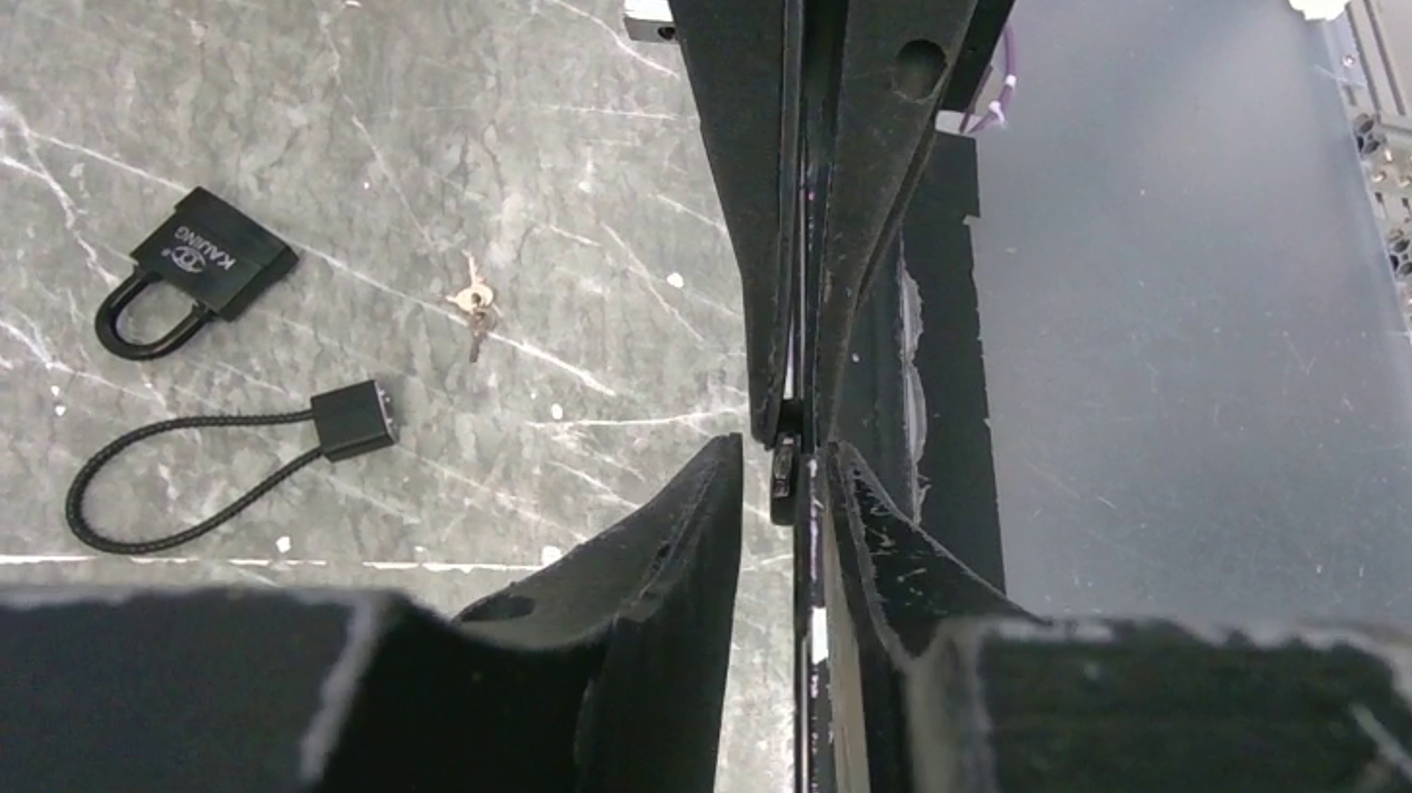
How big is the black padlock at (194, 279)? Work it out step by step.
Actual size ≈ 8.8 cm
Opposite edges: (122, 358), (250, 219)
Apparent size = √((250 − 122)² + (358 − 219)²) = 189 px
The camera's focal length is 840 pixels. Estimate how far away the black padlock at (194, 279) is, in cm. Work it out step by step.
Distance from the camera = focal length × actual size / apparent size = 840 × 8.8 / 189 = 39.1 cm
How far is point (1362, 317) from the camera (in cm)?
66.1
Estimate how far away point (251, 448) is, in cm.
41.2
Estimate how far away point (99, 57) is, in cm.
45.8
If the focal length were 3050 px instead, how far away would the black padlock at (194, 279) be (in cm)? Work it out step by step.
Distance from the camera = focal length × actual size / apparent size = 3050 × 8.8 / 189 = 142.0 cm
